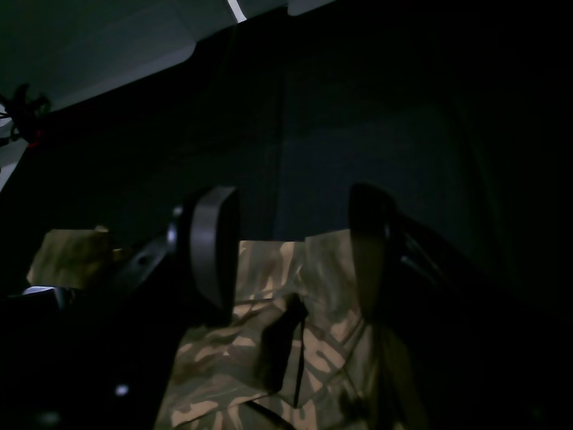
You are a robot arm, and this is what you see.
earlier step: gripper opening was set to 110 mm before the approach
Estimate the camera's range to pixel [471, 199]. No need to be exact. Close to 31 cm.
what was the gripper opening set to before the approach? it was set to 110 mm.
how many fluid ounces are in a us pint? 16 fluid ounces
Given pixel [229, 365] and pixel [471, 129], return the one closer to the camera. Pixel [229, 365] is closest.
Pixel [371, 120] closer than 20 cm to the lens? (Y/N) N.
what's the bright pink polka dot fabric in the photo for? the patterned fabric isn't pink with polka dots, it has a camouflage print, and the photo doesn't show what it's for.
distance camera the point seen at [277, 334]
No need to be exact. Close to 29 cm.
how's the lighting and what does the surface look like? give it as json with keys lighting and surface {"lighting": "dim", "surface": "very dark, nearly black"}
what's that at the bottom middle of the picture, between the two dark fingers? it's a crumpled piece of camouflage-patterned cloth.
